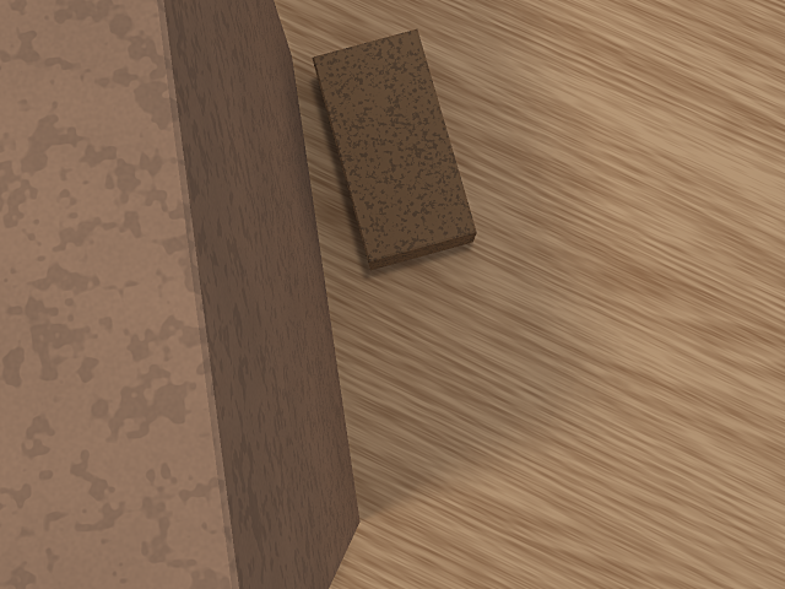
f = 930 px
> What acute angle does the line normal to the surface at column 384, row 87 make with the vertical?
0 deg
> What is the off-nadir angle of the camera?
8 deg
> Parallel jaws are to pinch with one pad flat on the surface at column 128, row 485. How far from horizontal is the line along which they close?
90 deg
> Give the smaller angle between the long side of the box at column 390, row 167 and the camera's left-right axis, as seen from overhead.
75 deg
